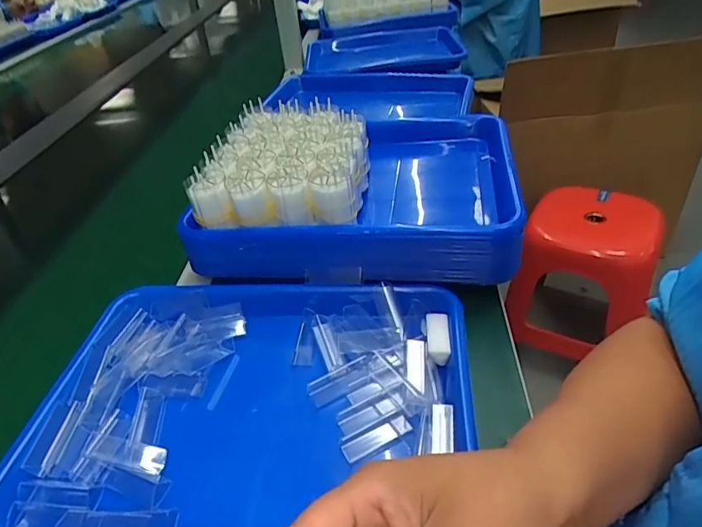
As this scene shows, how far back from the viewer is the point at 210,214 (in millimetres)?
481

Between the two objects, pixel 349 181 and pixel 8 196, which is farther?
pixel 8 196

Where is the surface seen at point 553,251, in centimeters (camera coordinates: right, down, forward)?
(45.5, -2.7, 111.5)

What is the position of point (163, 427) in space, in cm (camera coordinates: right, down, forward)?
(-15.3, 13.3, 40.3)

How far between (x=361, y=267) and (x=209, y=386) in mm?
172

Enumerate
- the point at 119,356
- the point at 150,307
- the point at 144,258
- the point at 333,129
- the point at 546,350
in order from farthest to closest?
1. the point at 546,350
2. the point at 144,258
3. the point at 333,129
4. the point at 150,307
5. the point at 119,356

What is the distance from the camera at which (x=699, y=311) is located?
29.0 cm

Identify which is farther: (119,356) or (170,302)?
(170,302)

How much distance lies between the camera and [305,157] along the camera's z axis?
1.629ft

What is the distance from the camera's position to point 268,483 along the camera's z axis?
38.0cm

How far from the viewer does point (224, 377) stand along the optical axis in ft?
1.429

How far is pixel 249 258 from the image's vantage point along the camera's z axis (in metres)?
0.483

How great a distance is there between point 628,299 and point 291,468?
1.045 metres

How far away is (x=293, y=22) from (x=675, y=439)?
0.980 metres

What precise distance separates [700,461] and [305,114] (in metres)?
0.493

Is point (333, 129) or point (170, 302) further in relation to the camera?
point (333, 129)

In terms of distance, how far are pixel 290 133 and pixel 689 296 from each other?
1.323 feet

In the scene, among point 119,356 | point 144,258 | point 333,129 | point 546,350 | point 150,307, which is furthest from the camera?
point 546,350

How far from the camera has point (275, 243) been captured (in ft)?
1.550

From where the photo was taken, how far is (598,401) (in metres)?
0.281

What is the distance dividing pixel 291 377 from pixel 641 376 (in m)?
0.261

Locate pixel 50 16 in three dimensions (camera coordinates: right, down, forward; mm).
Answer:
(-1060, -872, 1747)

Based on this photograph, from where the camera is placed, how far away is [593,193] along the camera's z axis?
48.01 inches
